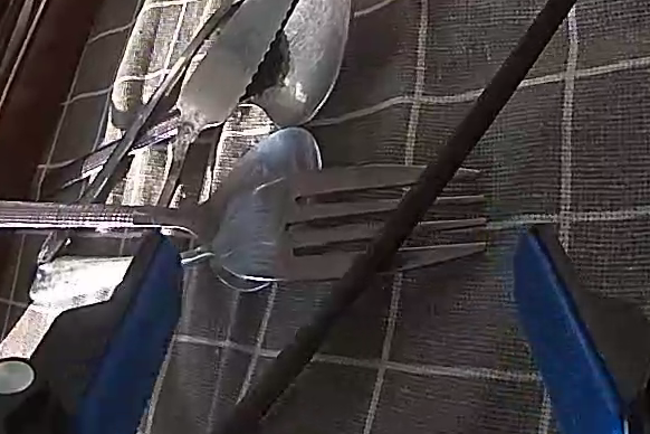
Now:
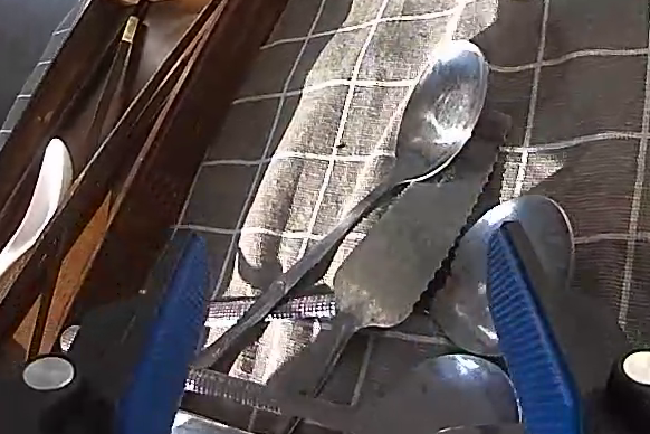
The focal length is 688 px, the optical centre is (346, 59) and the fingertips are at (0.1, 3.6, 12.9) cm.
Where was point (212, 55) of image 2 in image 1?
out of view
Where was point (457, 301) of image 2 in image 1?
[279, 87]
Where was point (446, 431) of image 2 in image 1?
[253, 194]
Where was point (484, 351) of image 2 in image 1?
[293, 119]
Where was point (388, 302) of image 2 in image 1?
[223, 104]
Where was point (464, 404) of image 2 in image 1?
[273, 169]
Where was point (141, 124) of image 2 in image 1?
[32, 15]
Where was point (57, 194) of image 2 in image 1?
out of view
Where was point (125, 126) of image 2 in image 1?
[22, 24]
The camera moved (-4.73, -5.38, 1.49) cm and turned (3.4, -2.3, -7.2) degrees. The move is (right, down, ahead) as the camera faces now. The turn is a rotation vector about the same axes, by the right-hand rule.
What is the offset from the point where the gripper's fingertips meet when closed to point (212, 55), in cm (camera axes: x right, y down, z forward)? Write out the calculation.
In image 1: out of view, so can't triangulate
Depth ≈ 32.3 cm
Right of the camera = (x - centre x) · depth / focal length = (212 - 346) · 32.3 / 688 = -6.3 cm
Down from the camera = (y - centre y) · depth / focal length = (55 - 59) · 32.3 / 688 = -0.2 cm
Offset = (right, down, depth) - fingertips = (-6.3, -0.2, 32.3) - (0.1, 3.6, 12.9) = (-6.4, -3.8, 19.4) cm
If I closed now, would that point be between the fingertips? no
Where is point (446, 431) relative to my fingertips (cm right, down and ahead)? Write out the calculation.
In image 1: (253, 194)
Lens distortion: too large to triangulate
Depth ≈ 15.6 cm
Right of the camera ≈ 2.5 cm
Down from the camera ≈ 9.5 cm
Offset = (right, down, depth) - fingertips = (2.5, 9.5, 15.6) - (0.1, 3.6, 12.9) = (2.4, 5.9, 2.7) cm
If I closed now, would that point be between the fingertips? no
